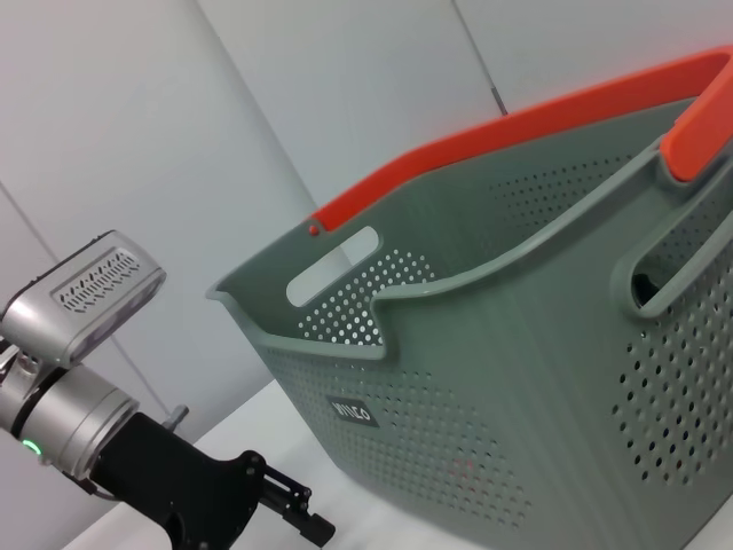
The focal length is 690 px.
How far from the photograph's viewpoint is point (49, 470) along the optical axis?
0.78 m

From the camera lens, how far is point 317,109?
740 millimetres

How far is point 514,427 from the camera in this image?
0.32 m

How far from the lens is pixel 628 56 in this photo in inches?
17.22

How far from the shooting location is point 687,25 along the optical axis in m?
0.40

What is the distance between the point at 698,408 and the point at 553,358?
9.8 cm

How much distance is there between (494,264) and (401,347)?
0.08 m

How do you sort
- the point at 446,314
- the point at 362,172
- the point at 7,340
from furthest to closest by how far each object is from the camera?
the point at 362,172, the point at 7,340, the point at 446,314

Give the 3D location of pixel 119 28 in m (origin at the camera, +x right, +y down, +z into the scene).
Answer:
(-0.284, -0.278, 0.782)

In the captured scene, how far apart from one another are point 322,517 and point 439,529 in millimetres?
118

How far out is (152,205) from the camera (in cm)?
81.9

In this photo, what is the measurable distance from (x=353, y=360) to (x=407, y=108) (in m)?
0.33

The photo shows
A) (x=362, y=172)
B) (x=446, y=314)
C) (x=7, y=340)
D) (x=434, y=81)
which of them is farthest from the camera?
(x=362, y=172)

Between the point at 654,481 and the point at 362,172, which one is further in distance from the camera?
the point at 362,172

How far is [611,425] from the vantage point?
12.47 inches

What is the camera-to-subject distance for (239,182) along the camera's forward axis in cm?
85.6

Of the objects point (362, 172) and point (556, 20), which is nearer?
point (556, 20)

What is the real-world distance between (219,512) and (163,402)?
46.2 centimetres

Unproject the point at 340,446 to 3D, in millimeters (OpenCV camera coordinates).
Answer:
(-25, 126, 517)

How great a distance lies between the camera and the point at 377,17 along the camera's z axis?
0.59 metres

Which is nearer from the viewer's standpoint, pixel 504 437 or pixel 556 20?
pixel 504 437

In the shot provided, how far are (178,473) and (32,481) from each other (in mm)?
456

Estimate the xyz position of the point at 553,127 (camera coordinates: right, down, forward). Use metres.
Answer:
(0.128, -0.106, 0.496)
